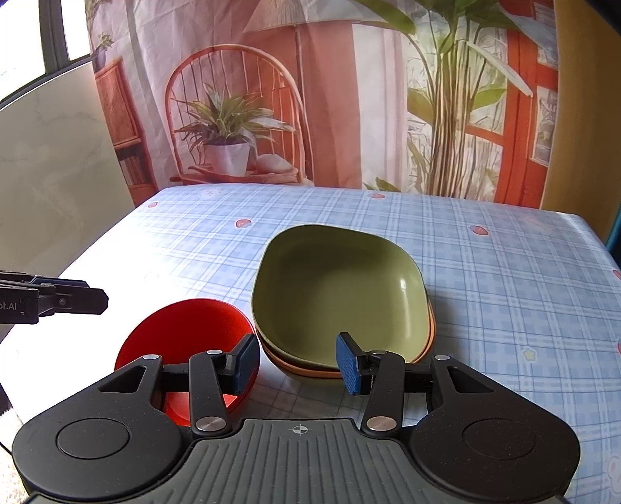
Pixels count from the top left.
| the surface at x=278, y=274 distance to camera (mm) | 264 |
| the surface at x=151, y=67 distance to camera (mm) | 567 |
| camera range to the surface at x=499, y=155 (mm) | 412 |
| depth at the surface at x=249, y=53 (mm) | 478 |
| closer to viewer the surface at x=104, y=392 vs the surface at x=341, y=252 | surface at x=104, y=392 |
